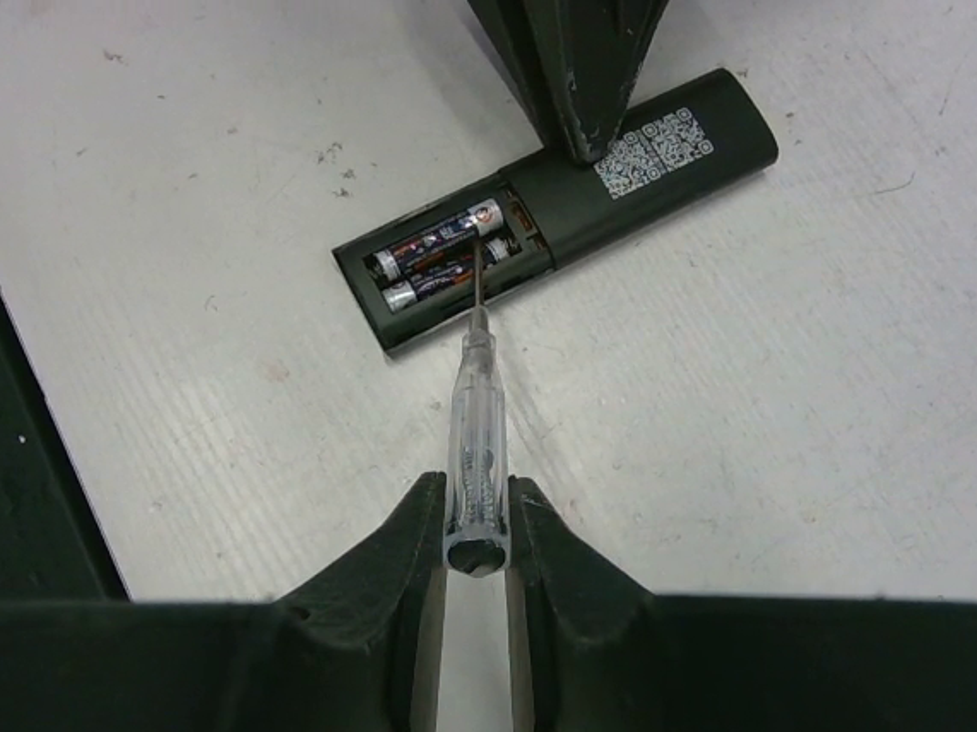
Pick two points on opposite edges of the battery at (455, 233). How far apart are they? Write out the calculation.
Real span ≈ 4.5 cm
Edge pixels: (375, 272), (500, 212)
Span in the image = √((500 − 375)² + (272 − 212)²) = 139 px
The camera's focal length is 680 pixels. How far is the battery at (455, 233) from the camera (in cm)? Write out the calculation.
Depth = focal length × real span / span in the image = 680 × 4.5 / 139 = 22.0 cm
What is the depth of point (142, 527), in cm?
20.2
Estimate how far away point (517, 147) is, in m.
0.238
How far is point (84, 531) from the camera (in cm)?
20.1
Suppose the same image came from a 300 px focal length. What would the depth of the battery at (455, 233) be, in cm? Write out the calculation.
Depth = focal length × real span / span in the image = 300 × 4.5 / 139 = 9.7 cm
